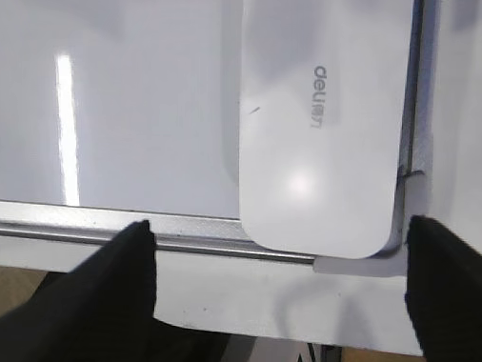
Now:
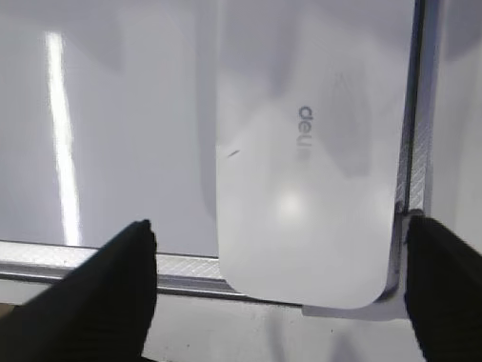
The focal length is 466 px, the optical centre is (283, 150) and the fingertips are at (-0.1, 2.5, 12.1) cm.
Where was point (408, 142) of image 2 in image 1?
[410, 109]
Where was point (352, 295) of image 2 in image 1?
[360, 243]
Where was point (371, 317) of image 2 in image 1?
[377, 274]
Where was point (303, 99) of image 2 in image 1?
[318, 60]
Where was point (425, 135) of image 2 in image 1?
[426, 102]
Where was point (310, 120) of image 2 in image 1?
[324, 78]
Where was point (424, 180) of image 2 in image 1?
[425, 144]
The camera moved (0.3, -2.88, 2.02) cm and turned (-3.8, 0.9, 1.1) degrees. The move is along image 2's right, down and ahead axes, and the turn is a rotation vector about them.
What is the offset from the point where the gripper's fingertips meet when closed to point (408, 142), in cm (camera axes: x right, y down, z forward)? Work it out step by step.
Match in image 1: (410, 109)
Lens distortion: small
With the camera's turn undone = (410, 109) rotated by (3.8, -0.9, -1.1) degrees = (402, 75)
Disparity in y = 75 − 142 = -67 px
Pixels from centre = 75 − 150 = -75 px
Depth = (focal length × move down − pixels from centre × move ahead) ÷ disparity = (466 × (-2.88) − (-75) × 2.02) ÷ (-67) = (-1342.08 − (-151.5)) ÷ (-67) = -1190.58 ÷ (-67) = 17.8 cm
Right of the camera = (x − centre x) × depth ÷ focal length = (408 − 283) × 17.8 ÷ 466 = 4.8 cm
Down from the camera = (y − centre y) × depth ÷ focal length = (142 − 150) × 17.8 ÷ 466 = -0.3 cm
Offset = (right, down, depth) − fingertips = (4.8, -0.3, 17.8) − (-0.1, 2.5, 12.1) = (4.9, -2.8, 5.7) cm
Would closing now pinch that exact spot? no
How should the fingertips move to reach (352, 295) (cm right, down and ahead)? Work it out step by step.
Match in image 1: (360, 243)
Lens distortion: small
With the camera's turn undone = (360, 243) rotated by (3.8, -0.9, -1.1) degrees = (353, 210)
Disparity in y = 210 − 295 = -85 px
Pixels from centre = 210 − 150 = 60 px
Depth = (focal length × move down − pixels from centre × move ahead) ÷ disparity = (466 × (-2.88) − 60 × 2.02) ÷ (-85) = (-1342.08 − 121.2) ÷ (-85) = -1463.28 ÷ (-85) = 17.2 cm
Right of the camera = (x − centre x) × depth ÷ focal length = (352 − 283) × 17.2 ÷ 466 = 2.5 cm
Down from the camera = (y − centre y) × depth ÷ focal length = (295 − 150) × 17.2 ÷ 466 = 5.4 cm
Offset = (right, down, depth) − fingertips = (2.5, 5.4, 17.2) − (-0.1, 2.5, 12.1) = (2.6, 2.9, 5.1) cm
Would closing now pinch that exact spot? no
